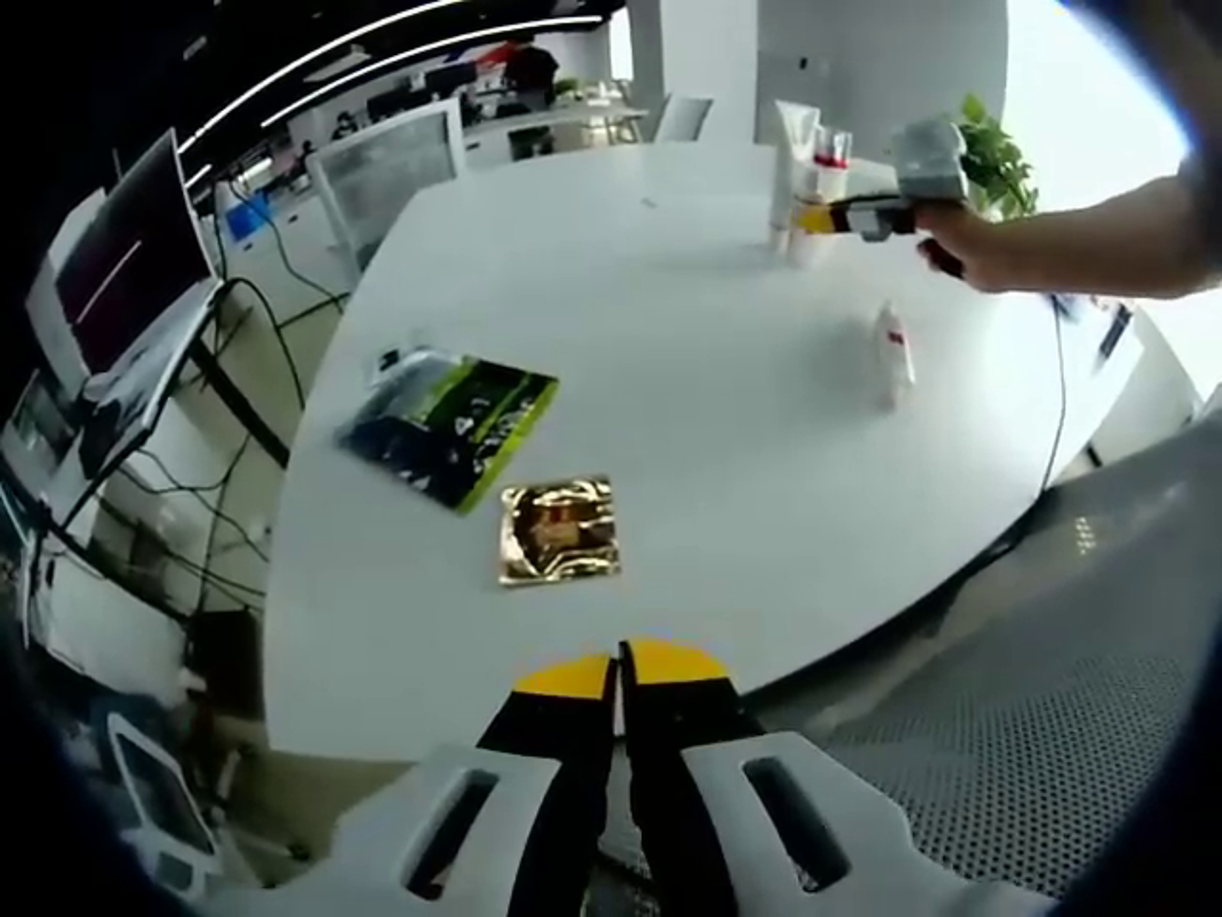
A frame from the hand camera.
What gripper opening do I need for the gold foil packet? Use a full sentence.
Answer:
The gold foil packet has a width of 2.5 inches.
